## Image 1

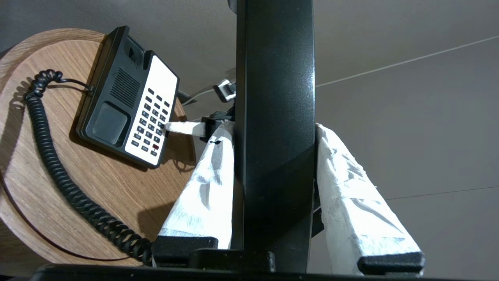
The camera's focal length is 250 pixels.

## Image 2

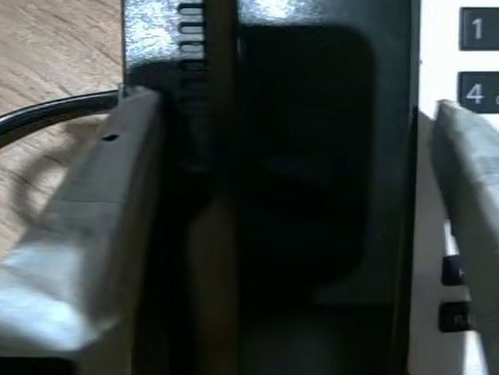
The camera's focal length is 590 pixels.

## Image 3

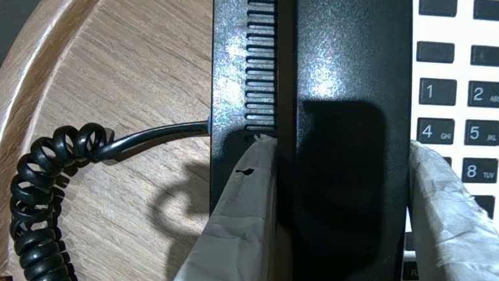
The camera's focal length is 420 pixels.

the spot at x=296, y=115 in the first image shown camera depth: 10.1 centimeters.
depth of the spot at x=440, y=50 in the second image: 13.8 centimeters.
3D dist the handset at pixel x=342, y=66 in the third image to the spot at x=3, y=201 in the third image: 17.0 centimeters.
